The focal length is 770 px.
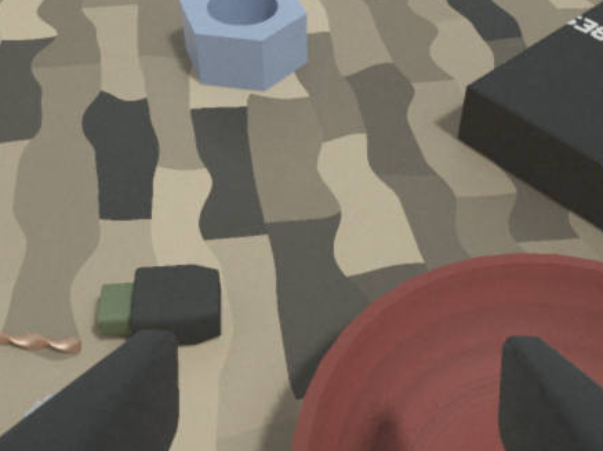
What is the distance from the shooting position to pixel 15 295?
204 mm

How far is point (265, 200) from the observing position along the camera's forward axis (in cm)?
22.6

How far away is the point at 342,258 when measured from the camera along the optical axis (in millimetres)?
211

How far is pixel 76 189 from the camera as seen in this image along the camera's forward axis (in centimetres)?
23.0

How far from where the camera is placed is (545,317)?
0.586 feet

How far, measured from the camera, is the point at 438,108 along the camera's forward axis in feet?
0.84
